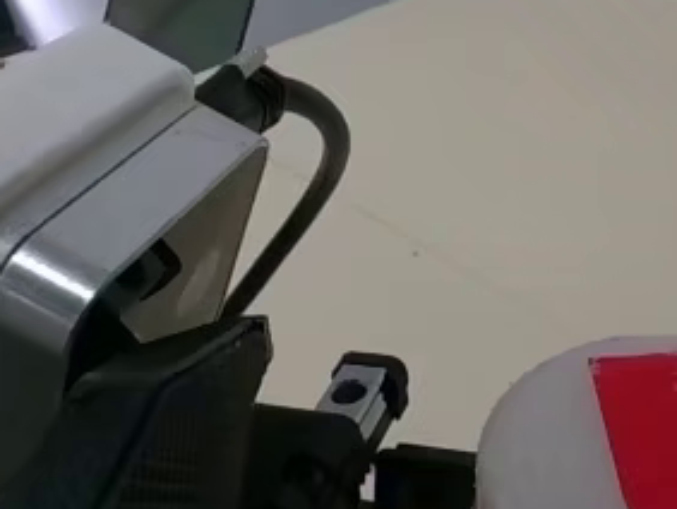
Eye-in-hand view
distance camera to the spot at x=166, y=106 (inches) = 5
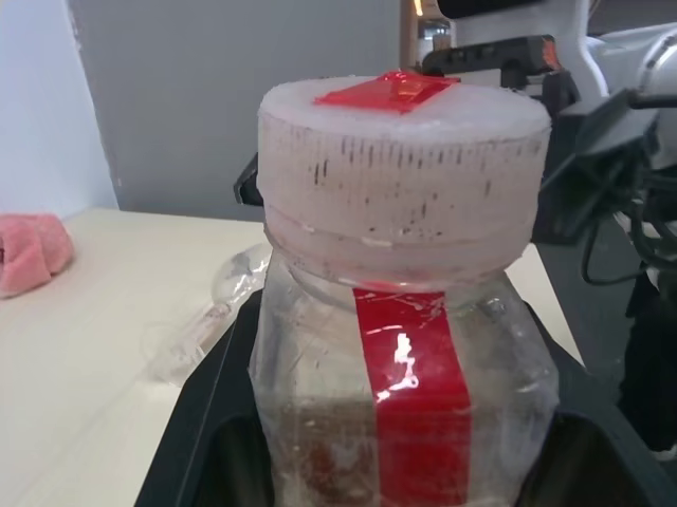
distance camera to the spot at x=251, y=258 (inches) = 17
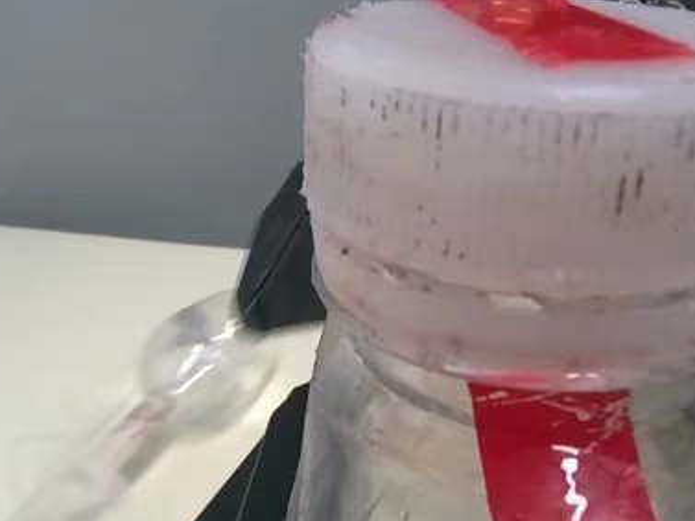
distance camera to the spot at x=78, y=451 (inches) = 16
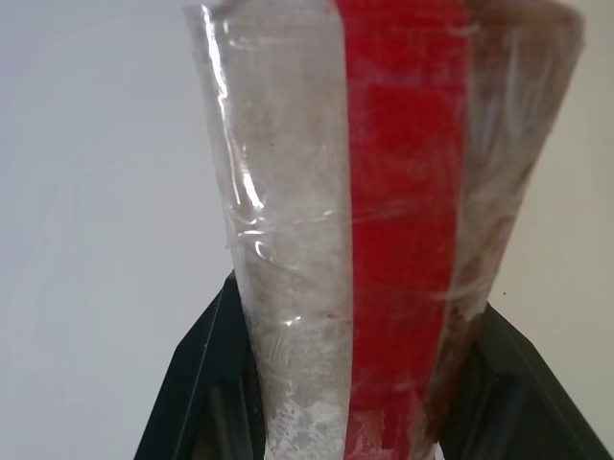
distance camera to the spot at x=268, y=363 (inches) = 3
